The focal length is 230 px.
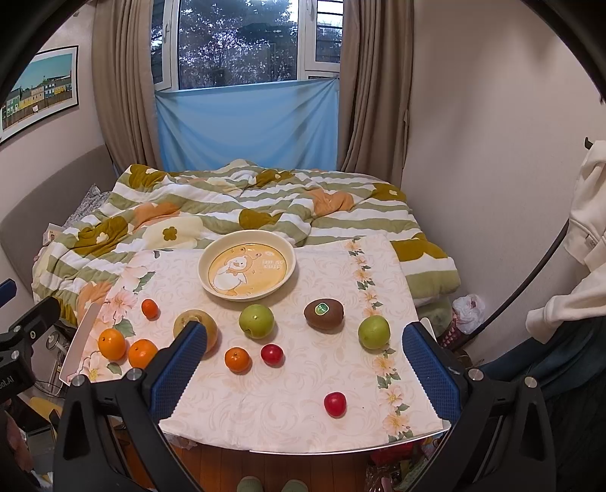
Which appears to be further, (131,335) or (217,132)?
(217,132)

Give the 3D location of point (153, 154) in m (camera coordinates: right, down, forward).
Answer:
(-1.058, -0.734, 1.277)

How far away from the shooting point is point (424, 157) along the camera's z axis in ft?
3.508

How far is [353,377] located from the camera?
0.309 meters

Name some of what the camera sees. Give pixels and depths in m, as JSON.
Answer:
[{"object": "floral tablecloth", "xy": [287, 401], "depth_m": 0.280}, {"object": "cream bowl", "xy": [247, 263], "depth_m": 0.481}, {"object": "kiwi", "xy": [324, 313], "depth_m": 0.354}]

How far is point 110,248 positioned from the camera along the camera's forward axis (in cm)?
81.2

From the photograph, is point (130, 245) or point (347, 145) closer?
point (130, 245)

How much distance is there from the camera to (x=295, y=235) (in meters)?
0.819

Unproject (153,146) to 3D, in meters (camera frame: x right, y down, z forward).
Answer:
(-1.046, -0.785, 1.236)

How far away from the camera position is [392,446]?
220 millimetres

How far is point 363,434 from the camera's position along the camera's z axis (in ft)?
0.777

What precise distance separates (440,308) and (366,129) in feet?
3.797

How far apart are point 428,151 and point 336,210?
0.632 metres

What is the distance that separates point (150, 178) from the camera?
996mm

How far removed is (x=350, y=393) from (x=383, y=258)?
1.014ft

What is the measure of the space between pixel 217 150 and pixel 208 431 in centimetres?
169.1

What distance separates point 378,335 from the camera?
0.319 m

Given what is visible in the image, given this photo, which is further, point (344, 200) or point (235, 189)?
point (235, 189)
